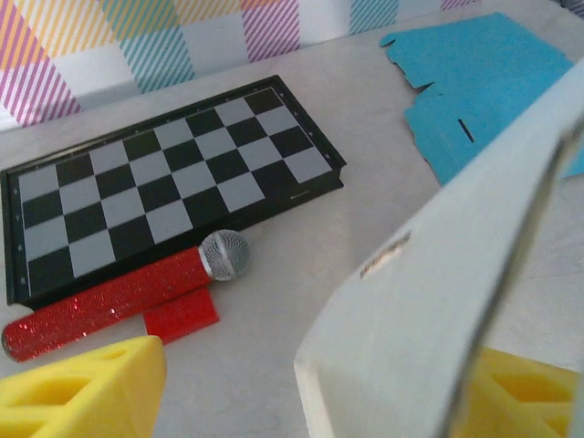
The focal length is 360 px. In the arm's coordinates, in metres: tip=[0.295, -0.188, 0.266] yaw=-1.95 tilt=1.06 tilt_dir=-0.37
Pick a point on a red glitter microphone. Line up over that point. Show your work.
Red glitter microphone: pixel (119, 297)
Spot straight below the gripper: (294, 432)
Offset right in the picture ≈ -0.158 m
Offset up in the picture ≈ 0.106 m
Picture right, in the arm's axes = (cos(yaw), sin(yaw)) = (cos(-1.95), sin(-1.95)) = (-0.370, -0.929)
Picture up, in the arm's axes = (-sin(yaw), cos(yaw)) = (0.929, -0.370)
Move = offset right * picture right + offset up * picture up = -0.158 * (-0.370, -0.929) + 0.106 * (0.929, -0.370) = (0.157, 0.108) m
Goal = tip + move = (0.295, -0.188) + (0.157, 0.108) = (0.452, -0.080) m
Distance to move = sqrt(0.157^2 + 0.108^2) = 0.191 m
Lined up to begin with (within 0.02 m)? 0.191 >= 0.02, so no
